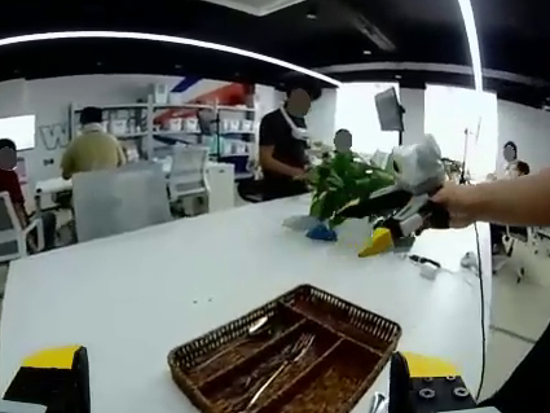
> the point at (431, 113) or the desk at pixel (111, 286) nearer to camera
desk at pixel (111, 286)
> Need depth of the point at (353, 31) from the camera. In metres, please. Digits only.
3.22
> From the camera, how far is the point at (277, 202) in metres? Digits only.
1.49
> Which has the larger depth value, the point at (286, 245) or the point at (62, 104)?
point at (62, 104)
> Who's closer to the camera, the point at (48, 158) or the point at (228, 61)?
point at (48, 158)
